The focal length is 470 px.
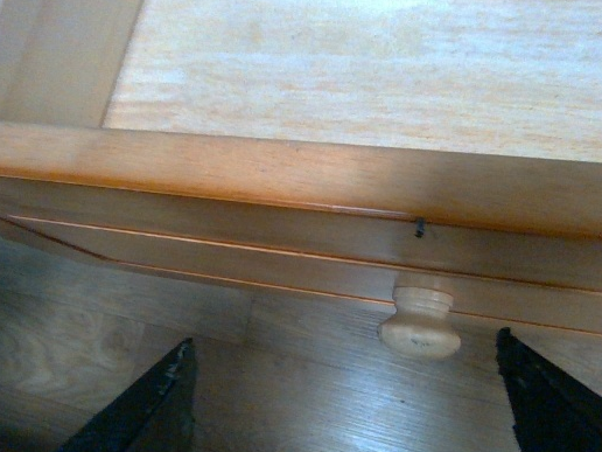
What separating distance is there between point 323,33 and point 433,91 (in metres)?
0.06

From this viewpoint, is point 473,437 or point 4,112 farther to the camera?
point 473,437

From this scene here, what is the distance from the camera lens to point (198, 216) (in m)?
0.11

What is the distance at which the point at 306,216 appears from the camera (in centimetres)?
9.5

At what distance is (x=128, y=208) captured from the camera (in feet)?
0.38

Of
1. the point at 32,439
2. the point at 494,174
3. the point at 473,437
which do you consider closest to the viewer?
the point at 494,174

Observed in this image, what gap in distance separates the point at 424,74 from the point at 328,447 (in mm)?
364

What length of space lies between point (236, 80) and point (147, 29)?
0.211ft

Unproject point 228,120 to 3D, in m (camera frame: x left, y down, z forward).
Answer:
(0.035, -0.050, 0.226)

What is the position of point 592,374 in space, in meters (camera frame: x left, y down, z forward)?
(-0.264, 0.134, 0.410)

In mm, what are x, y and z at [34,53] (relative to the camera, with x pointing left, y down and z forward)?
(110, -71, 193)

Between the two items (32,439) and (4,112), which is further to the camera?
(32,439)

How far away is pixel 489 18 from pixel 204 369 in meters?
0.42

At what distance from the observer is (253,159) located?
3.66 inches

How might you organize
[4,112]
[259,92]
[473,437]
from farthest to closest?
1. [473,437]
2. [259,92]
3. [4,112]

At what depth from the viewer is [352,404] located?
445 mm

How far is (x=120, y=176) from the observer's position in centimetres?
9.9

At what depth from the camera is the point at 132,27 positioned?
253 millimetres

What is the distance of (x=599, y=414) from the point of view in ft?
0.24

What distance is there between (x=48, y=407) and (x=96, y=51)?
45.4 cm

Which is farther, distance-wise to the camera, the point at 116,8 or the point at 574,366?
the point at 574,366

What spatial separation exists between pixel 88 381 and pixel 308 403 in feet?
0.84

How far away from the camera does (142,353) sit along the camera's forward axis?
0.51m
